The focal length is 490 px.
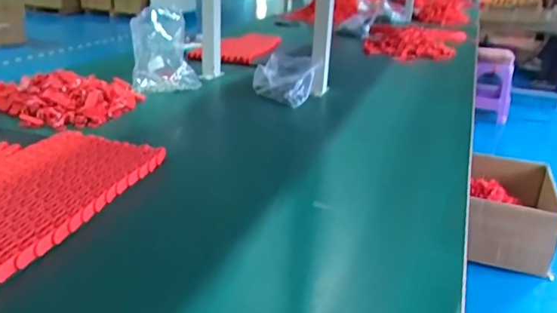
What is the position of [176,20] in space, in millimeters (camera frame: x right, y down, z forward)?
(-286, -380, 1375)

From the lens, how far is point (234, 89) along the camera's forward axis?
1.357 meters

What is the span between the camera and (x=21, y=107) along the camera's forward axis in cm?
108.6

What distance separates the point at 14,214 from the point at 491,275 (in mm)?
1687

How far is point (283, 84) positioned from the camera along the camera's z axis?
4.154 feet

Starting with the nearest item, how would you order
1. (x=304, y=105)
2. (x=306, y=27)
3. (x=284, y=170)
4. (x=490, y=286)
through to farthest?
(x=304, y=105) < (x=284, y=170) < (x=490, y=286) < (x=306, y=27)

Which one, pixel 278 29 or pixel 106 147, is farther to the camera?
pixel 278 29

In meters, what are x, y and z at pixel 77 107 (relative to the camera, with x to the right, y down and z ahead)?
(-0.445, -0.109, 1.089)

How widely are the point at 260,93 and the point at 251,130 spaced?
124mm

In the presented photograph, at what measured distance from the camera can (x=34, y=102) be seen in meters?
1.092

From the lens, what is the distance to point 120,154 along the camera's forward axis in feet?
2.890

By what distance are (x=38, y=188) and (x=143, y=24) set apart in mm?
750

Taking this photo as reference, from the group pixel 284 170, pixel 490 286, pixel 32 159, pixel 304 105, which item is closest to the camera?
pixel 32 159

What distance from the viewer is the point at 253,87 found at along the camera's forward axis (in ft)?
4.271

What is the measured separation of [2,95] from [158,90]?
0.367 m

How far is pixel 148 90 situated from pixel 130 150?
0.458m

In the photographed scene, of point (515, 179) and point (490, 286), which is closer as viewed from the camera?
point (490, 286)

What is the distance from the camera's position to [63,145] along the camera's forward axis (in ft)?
2.931

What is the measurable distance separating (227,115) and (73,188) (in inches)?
25.91

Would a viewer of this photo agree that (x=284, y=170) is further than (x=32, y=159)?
Yes

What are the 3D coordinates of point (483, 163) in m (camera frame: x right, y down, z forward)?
(0.875, 0.029, 2.108)

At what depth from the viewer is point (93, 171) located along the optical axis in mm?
812

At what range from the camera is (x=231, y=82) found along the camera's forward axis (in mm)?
1366
